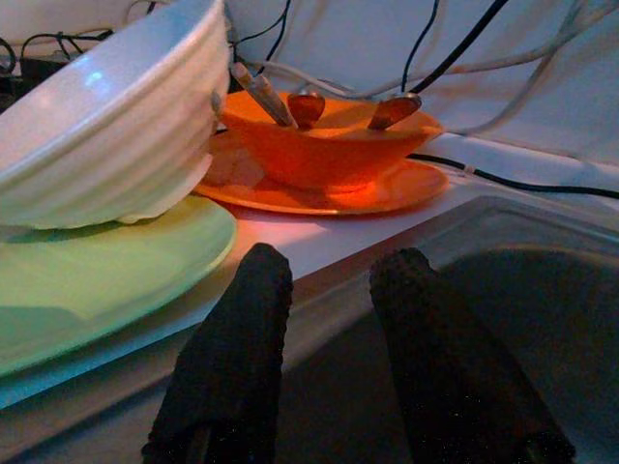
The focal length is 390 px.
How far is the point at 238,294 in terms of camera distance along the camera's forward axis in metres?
0.079

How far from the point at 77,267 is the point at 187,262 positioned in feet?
0.148

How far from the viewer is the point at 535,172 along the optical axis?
13.93 inches

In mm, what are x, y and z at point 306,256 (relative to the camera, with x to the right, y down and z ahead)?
(-2, 16, 210)

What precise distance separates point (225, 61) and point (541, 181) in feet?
0.988

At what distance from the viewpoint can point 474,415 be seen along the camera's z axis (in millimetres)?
59

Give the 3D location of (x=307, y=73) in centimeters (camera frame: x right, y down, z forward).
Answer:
(-0.5, -20.6, 51.9)

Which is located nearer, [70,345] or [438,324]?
[438,324]

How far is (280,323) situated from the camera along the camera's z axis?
0.255 feet

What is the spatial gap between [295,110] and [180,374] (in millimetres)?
181

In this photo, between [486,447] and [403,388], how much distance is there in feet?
0.080

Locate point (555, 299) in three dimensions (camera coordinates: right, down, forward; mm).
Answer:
(161, 47, 254)

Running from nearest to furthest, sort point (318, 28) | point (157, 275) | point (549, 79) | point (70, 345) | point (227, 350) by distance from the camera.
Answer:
point (227, 350) → point (70, 345) → point (157, 275) → point (549, 79) → point (318, 28)

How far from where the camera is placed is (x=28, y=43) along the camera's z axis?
1.868 feet

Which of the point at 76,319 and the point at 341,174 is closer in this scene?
the point at 76,319

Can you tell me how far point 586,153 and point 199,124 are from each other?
0.330m

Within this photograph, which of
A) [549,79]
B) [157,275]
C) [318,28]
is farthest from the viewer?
[318,28]

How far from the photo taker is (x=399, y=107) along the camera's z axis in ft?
0.709

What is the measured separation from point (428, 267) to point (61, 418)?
0.337 ft

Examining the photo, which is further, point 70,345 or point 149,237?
point 149,237

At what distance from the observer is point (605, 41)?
0.304 meters

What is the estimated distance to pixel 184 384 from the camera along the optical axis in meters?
0.061

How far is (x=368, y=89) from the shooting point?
44.2cm
